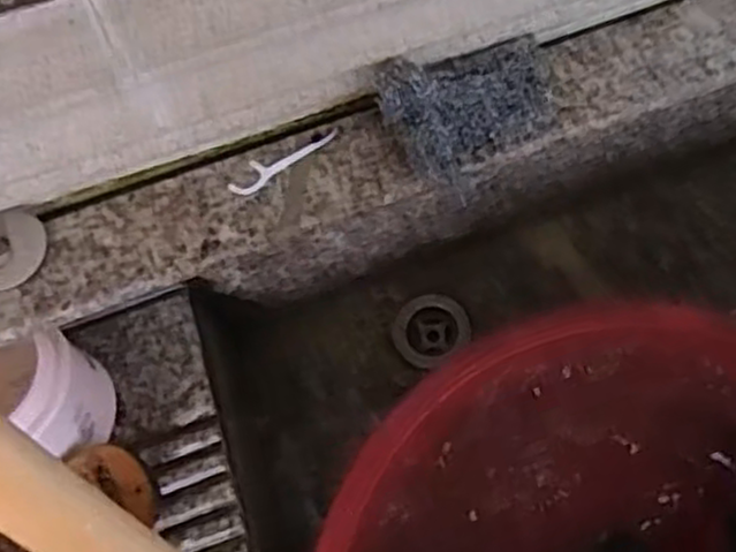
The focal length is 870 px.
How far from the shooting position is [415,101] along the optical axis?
1.515 ft

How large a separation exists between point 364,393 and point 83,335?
204 mm

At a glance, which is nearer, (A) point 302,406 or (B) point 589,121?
(B) point 589,121

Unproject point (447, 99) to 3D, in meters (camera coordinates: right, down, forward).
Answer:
(0.043, -0.094, 0.463)

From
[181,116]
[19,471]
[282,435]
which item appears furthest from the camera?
[282,435]

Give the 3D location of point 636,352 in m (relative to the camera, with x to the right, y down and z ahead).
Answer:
(0.169, 0.048, 0.539)

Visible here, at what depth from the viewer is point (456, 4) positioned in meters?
0.45

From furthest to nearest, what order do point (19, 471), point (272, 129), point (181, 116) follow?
point (272, 129), point (181, 116), point (19, 471)

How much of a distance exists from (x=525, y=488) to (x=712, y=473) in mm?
115

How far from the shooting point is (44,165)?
1.525 feet

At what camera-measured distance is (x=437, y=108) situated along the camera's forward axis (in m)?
0.46

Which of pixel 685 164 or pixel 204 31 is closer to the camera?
pixel 204 31

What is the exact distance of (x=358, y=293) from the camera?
0.70m

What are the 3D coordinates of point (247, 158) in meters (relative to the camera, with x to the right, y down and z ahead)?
(-0.069, -0.067, 0.503)

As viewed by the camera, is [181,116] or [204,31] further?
[181,116]

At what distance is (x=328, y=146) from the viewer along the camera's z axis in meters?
0.50

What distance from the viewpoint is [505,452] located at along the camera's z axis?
545 millimetres

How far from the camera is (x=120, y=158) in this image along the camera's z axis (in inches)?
18.66

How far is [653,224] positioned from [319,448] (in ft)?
1.01

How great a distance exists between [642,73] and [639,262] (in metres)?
0.21

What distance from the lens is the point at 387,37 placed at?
0.46 m

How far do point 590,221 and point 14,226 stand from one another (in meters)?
0.41
